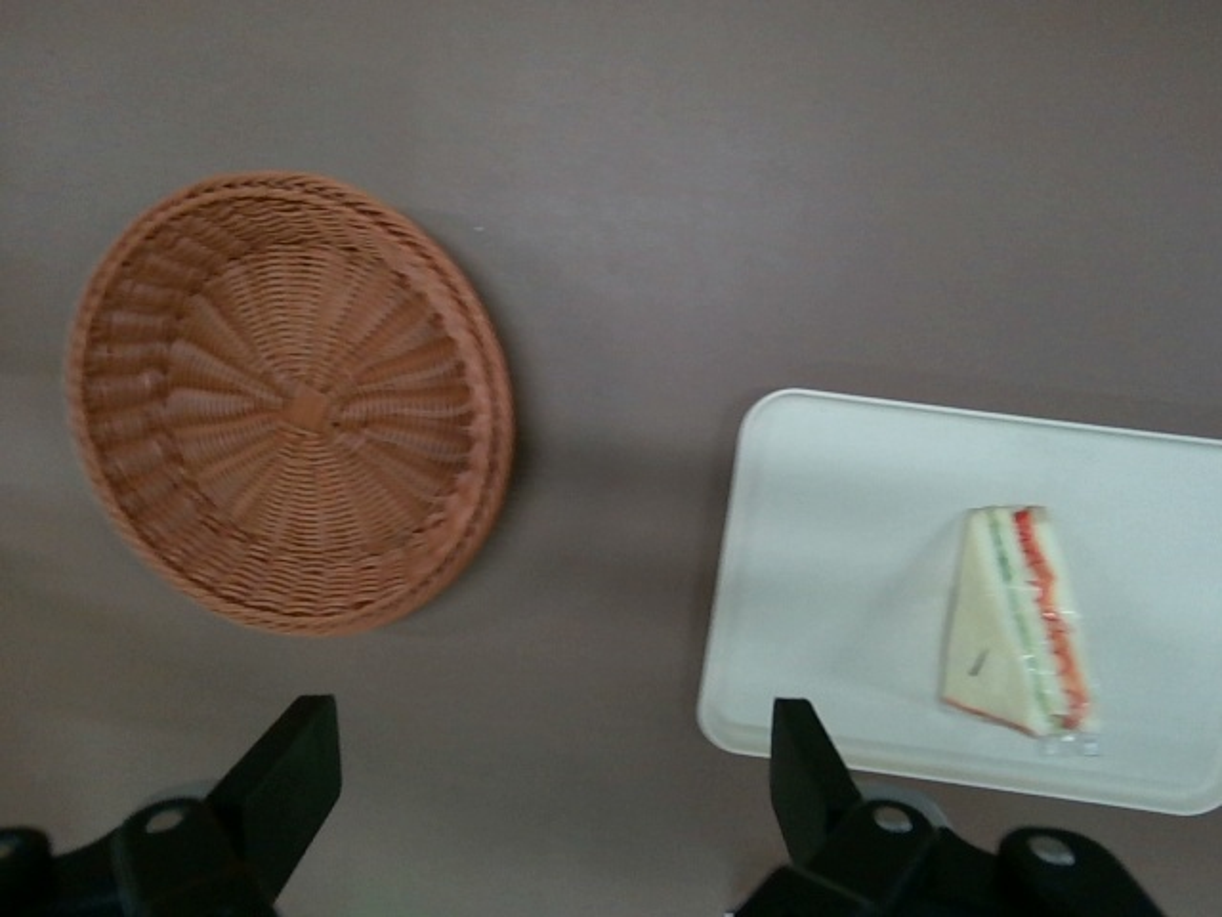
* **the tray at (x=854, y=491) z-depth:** 498 mm
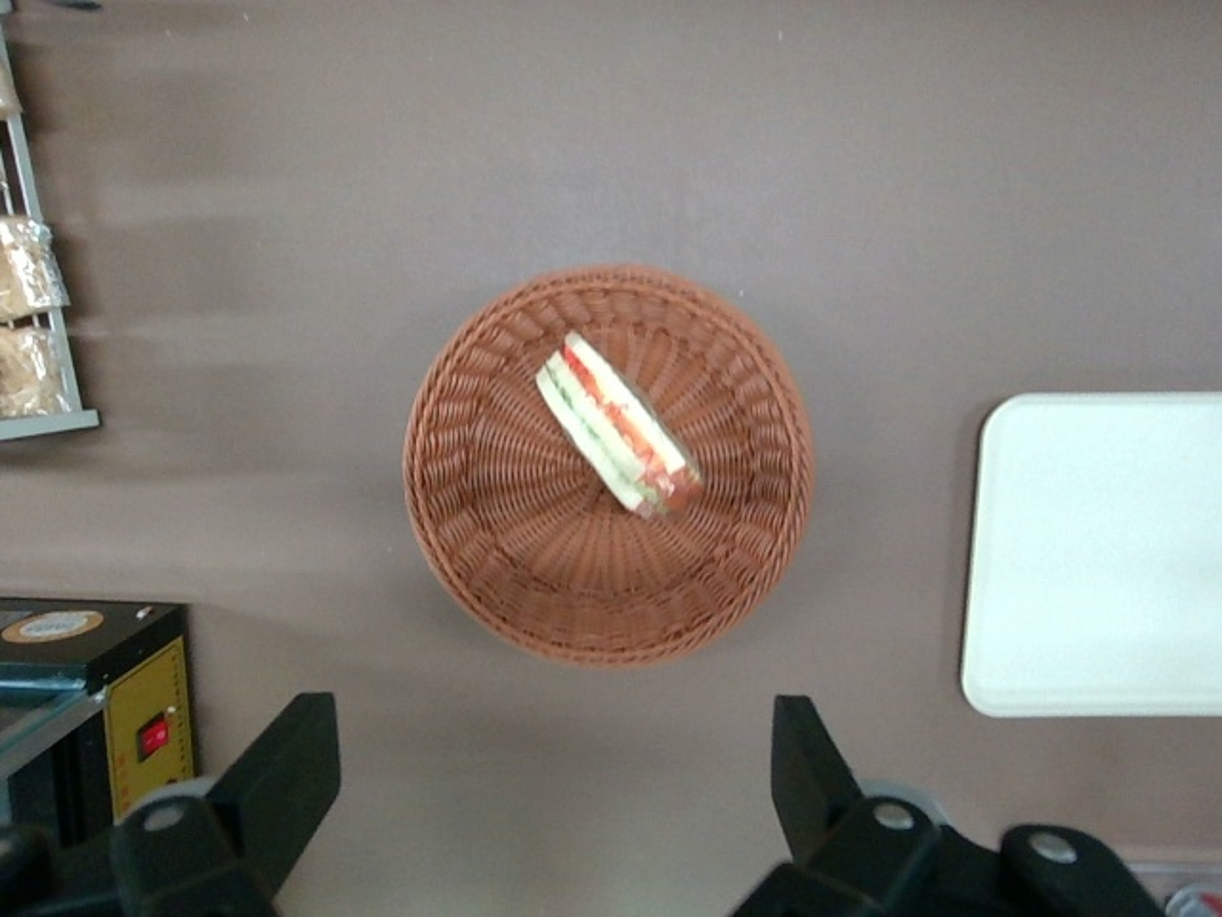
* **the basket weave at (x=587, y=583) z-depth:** 591 mm
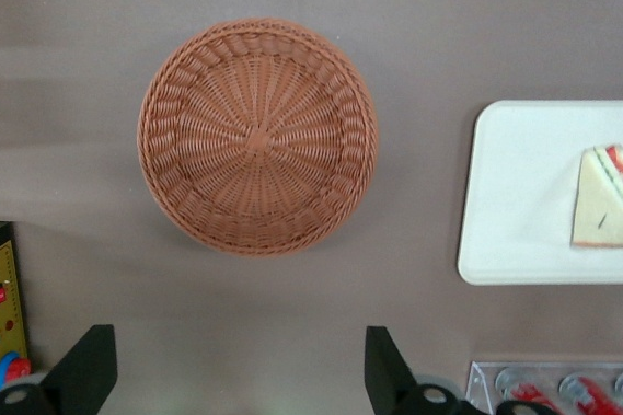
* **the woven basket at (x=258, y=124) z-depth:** 554 mm
